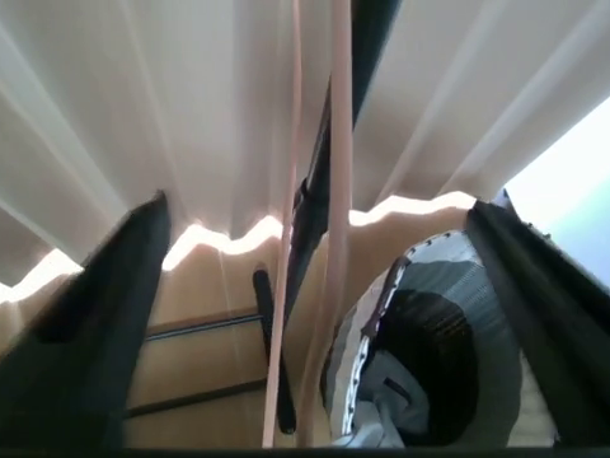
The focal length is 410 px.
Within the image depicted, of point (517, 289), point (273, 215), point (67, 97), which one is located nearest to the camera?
point (517, 289)

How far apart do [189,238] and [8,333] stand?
46.8cm

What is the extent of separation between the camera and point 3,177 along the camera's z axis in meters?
0.644

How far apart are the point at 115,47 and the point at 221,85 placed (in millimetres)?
175

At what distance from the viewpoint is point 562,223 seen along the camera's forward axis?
97.7cm

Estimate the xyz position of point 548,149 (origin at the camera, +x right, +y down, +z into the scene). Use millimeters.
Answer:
(555, -181, 961)

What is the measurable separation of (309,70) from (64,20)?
0.361 m

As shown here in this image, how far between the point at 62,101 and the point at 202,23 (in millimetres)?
230

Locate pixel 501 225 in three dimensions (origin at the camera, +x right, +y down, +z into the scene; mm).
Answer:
(96, -1, 207)

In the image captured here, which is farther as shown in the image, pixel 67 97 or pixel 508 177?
pixel 508 177

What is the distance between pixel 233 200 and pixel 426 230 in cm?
54.9

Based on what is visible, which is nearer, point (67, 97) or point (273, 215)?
point (67, 97)

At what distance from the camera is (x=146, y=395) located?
92.6 centimetres

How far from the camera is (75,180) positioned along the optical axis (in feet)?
2.392

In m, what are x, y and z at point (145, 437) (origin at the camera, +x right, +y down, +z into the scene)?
(-0.353, 0.459, 0.895)

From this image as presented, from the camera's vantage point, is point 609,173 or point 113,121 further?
point 609,173

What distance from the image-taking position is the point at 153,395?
92.7cm

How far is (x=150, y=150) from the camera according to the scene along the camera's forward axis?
731 millimetres

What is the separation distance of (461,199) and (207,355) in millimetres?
818

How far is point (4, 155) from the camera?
0.606m

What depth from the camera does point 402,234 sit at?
1158mm

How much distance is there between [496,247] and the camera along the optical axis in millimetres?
204

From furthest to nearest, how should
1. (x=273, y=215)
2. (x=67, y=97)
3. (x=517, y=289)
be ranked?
(x=273, y=215) > (x=67, y=97) > (x=517, y=289)
